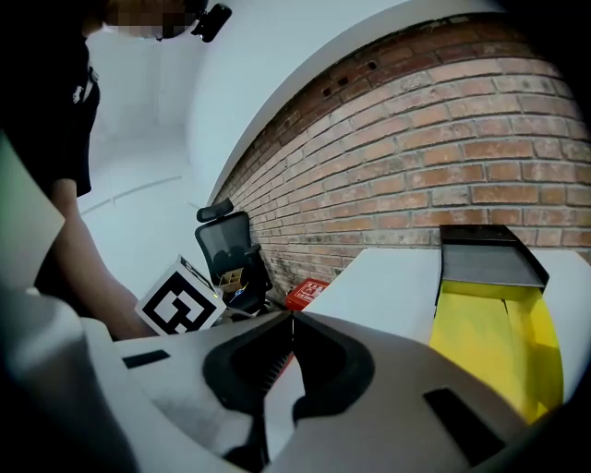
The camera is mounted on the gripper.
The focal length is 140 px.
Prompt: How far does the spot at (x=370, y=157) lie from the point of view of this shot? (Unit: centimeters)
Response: 38.4cm

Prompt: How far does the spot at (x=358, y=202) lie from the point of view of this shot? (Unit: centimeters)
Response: 47.7cm

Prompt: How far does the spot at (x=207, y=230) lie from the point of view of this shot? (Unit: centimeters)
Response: 115.4cm

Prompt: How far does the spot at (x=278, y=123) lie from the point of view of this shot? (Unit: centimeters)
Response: 58.2cm

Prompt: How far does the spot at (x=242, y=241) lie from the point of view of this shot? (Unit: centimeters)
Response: 116.5cm

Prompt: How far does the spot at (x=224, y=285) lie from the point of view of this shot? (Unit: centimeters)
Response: 102.3cm

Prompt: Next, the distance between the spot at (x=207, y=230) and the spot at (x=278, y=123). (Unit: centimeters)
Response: 104.4cm

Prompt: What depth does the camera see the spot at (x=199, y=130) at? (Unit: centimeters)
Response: 100.7cm

